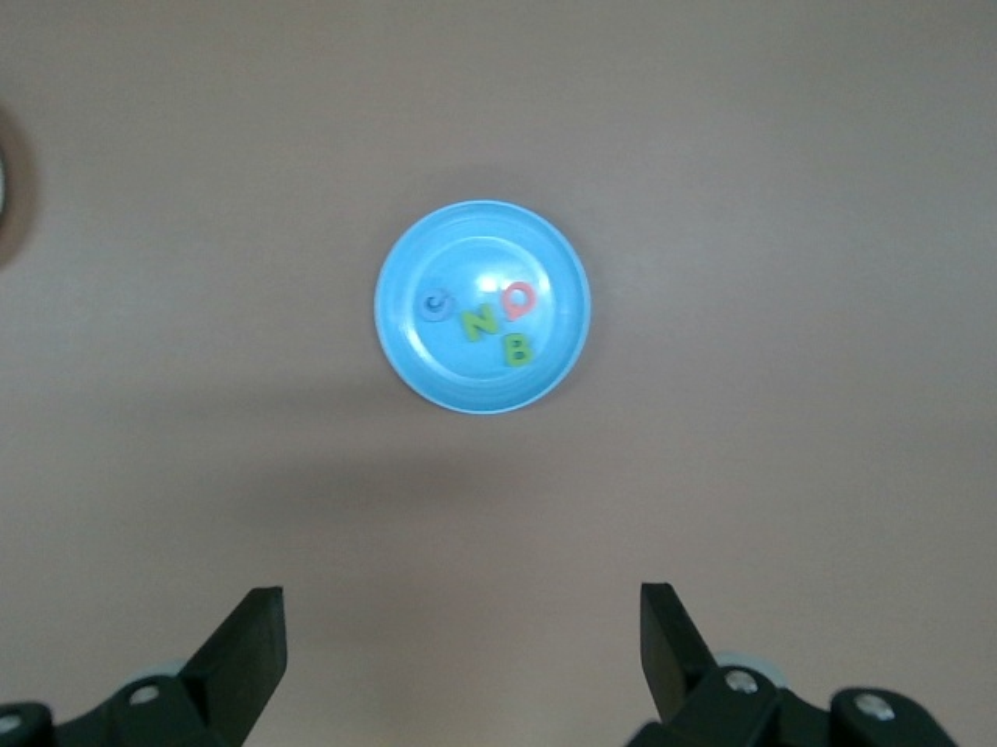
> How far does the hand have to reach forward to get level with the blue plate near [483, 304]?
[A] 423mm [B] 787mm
[A]
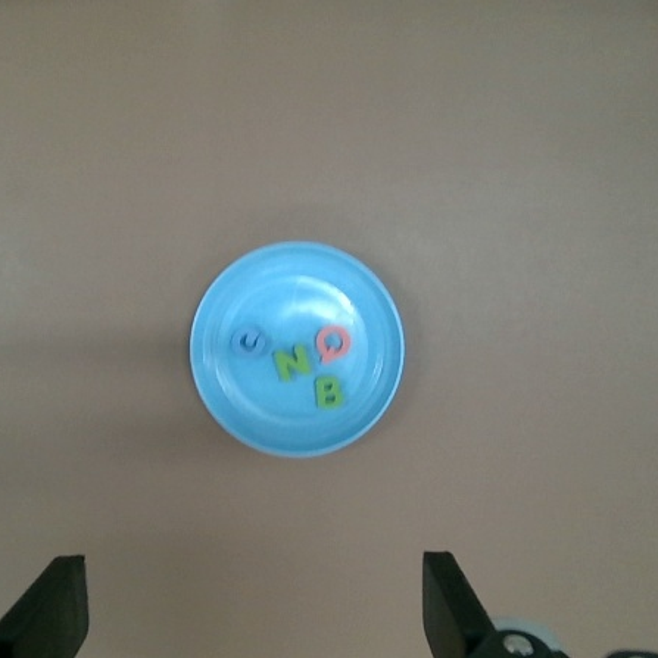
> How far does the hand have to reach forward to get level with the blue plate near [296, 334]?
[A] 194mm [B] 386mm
[B]
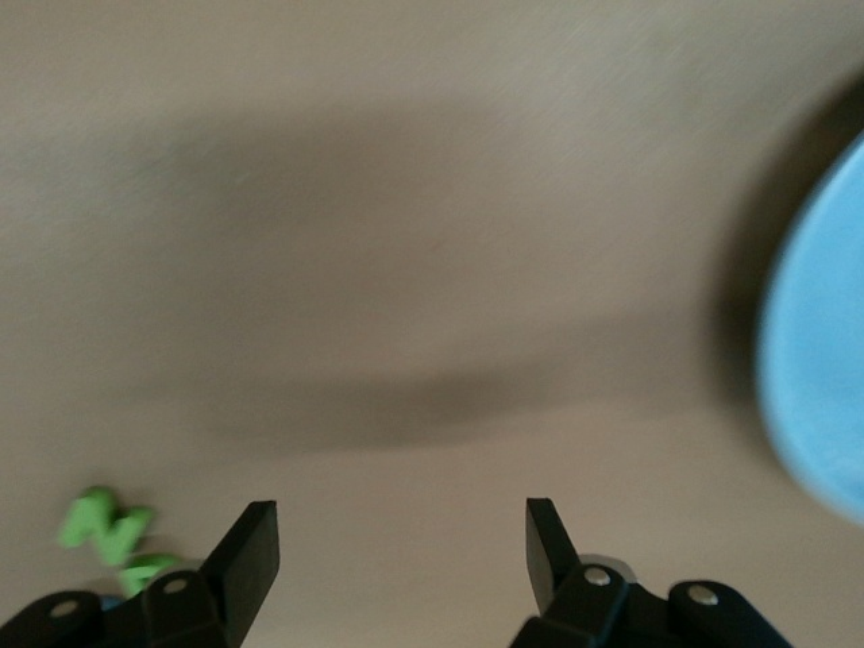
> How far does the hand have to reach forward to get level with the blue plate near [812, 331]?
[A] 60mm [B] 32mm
[B]
